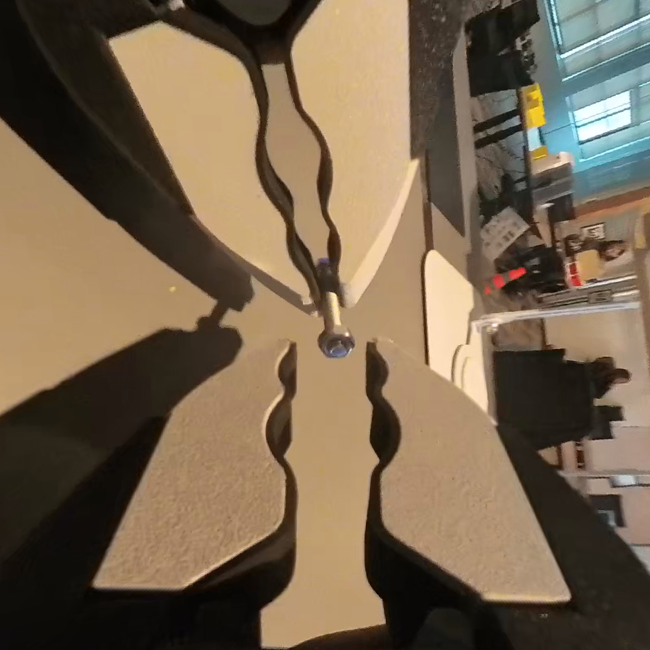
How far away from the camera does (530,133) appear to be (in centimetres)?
455.0

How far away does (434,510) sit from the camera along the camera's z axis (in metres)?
0.070

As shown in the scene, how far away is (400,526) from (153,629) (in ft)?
0.122

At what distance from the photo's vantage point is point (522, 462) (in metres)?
0.080

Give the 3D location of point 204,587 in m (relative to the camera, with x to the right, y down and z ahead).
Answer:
(-0.017, 0.037, 0.060)

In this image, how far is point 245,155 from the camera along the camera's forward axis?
0.388 feet

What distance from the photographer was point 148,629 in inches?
2.13

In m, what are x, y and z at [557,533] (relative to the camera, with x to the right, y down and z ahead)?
(0.036, 0.033, 0.066)

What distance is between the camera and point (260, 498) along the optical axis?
7.2 cm

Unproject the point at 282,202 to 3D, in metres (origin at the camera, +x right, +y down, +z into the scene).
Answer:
(-0.012, -0.032, 0.128)

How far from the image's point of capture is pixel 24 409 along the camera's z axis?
11.4 centimetres

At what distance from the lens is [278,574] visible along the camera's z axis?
2.79 inches

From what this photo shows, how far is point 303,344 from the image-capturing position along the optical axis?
0.216m
